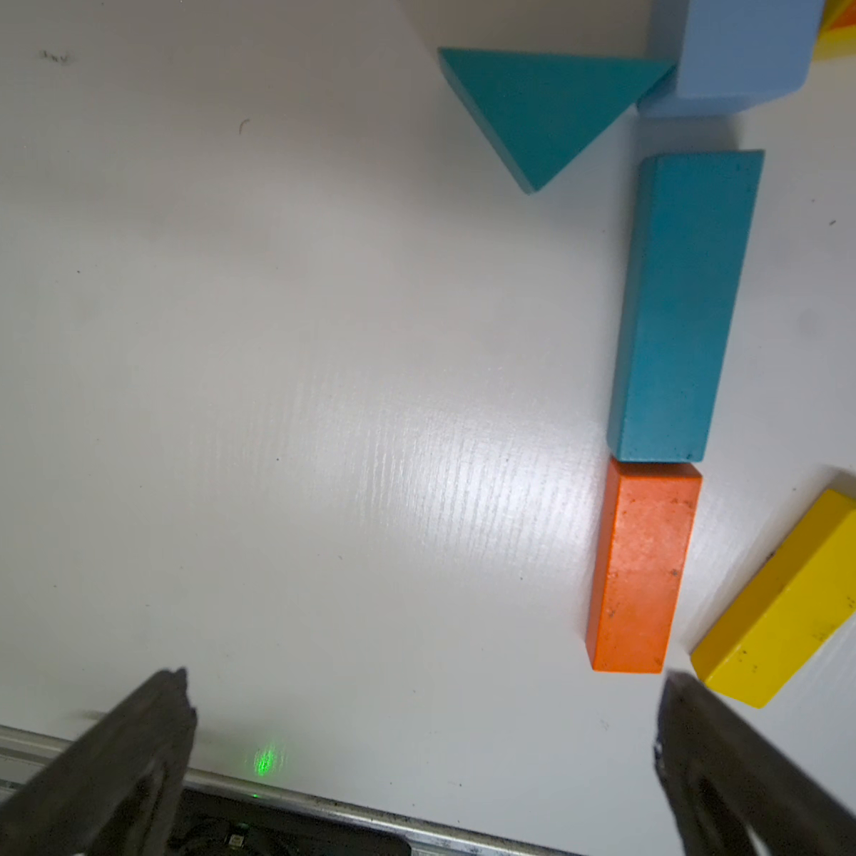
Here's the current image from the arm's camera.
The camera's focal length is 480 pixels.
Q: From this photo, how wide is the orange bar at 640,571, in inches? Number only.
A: 1.3
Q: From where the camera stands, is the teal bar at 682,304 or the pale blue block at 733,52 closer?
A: pale blue block
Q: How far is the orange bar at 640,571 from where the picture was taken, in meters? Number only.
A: 0.184
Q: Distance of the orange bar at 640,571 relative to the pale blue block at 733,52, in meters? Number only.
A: 0.153
